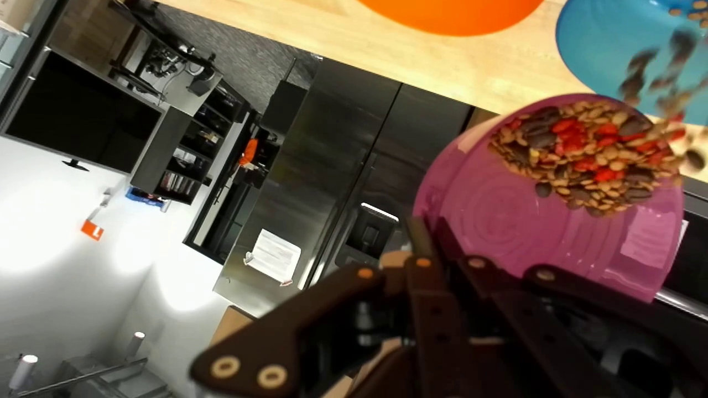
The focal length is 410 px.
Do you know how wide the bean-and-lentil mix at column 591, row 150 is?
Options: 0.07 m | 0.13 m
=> 0.07 m
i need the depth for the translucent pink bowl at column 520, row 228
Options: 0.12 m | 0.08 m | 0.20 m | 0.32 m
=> 0.20 m
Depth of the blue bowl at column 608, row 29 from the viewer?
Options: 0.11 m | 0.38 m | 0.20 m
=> 0.20 m
